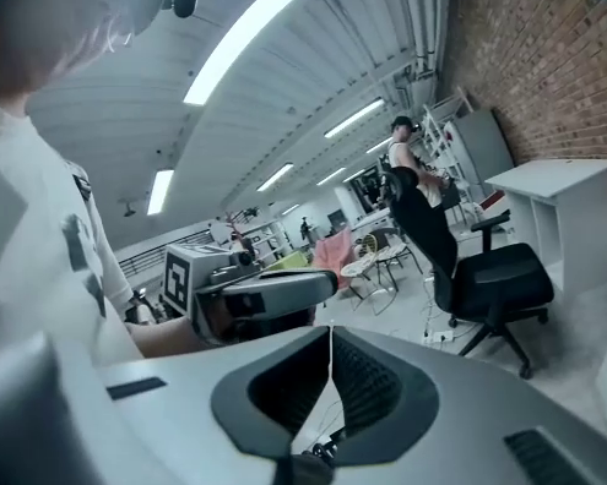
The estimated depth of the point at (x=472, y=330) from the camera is 0.861 metres.
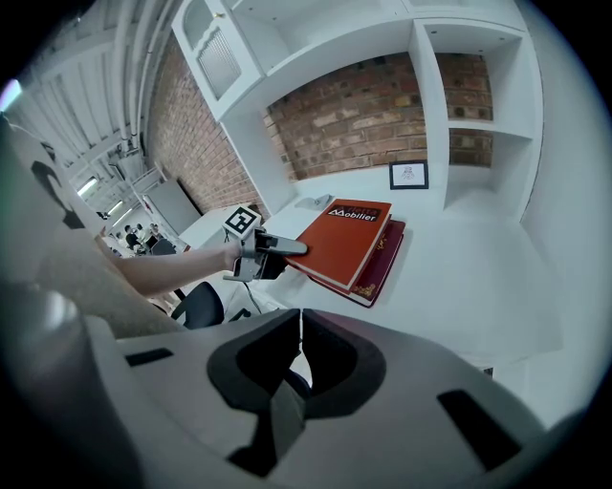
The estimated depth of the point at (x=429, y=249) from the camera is 0.277 metres.
